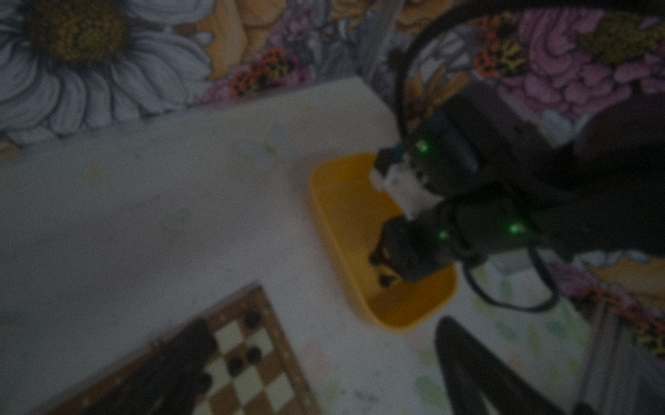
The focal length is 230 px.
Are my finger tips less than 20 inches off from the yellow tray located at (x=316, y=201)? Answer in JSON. {"answer": true}
